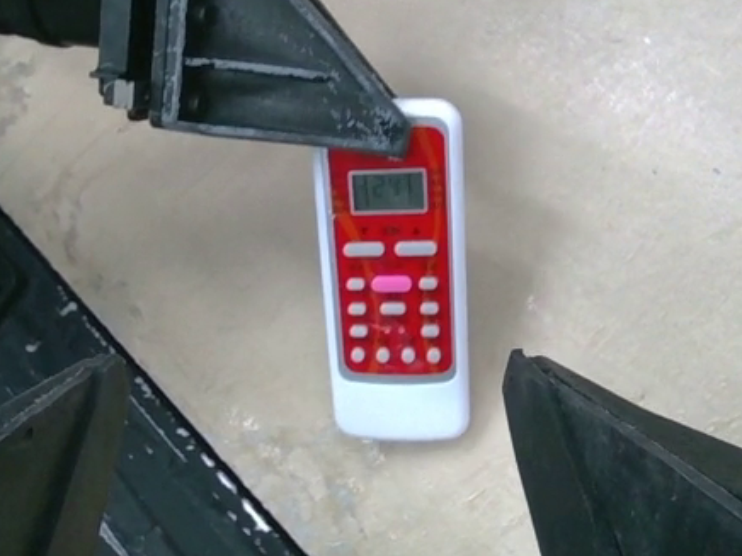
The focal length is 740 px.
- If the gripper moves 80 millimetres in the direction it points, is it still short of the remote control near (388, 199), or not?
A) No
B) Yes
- B) Yes
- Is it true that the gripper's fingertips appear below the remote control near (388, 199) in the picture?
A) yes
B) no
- A) yes
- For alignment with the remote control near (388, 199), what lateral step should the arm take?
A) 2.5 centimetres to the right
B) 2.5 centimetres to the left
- A) 2.5 centimetres to the right
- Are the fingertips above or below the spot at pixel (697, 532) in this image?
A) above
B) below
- A) above
